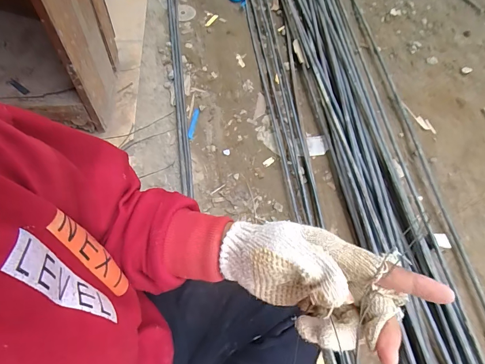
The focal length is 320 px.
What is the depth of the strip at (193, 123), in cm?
86.9
